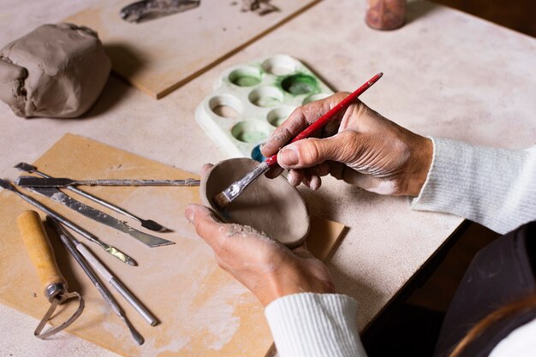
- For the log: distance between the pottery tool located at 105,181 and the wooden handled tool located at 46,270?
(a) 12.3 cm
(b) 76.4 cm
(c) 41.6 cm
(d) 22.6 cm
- a
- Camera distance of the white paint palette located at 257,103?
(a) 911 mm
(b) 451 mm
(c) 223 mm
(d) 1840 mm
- a
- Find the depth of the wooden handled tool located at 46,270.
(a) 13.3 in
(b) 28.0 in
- b
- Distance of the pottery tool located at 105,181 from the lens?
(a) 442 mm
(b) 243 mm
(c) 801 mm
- c
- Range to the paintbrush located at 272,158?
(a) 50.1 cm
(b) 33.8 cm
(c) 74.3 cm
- c
